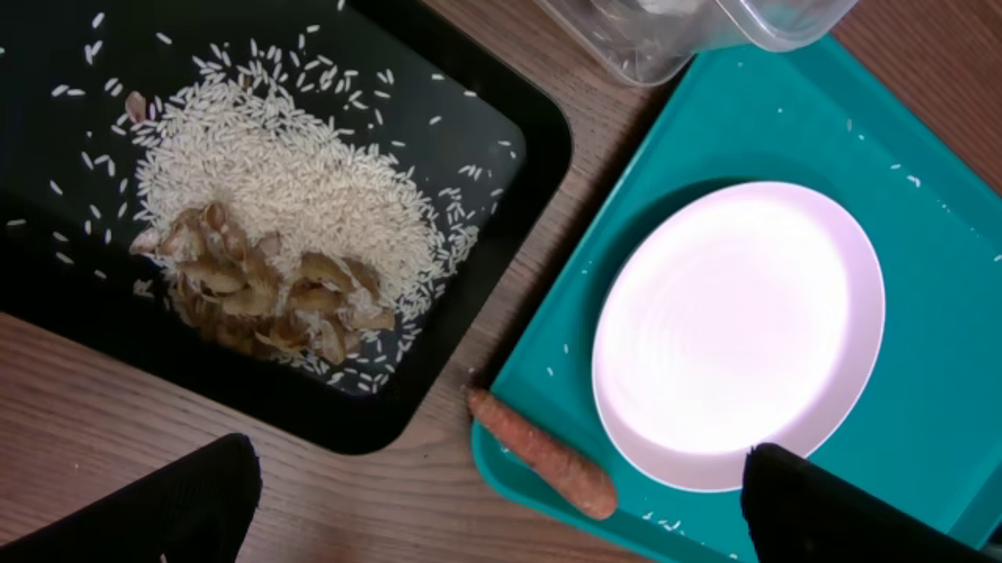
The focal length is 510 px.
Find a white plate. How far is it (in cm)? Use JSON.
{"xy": [739, 337], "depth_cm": 30.4}
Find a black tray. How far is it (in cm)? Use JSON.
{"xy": [395, 36], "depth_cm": 23.4}
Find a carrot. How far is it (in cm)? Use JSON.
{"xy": [569, 471], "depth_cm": 27.5}
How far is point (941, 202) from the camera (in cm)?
31.9
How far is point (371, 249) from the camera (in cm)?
24.7
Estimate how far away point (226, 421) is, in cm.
26.2
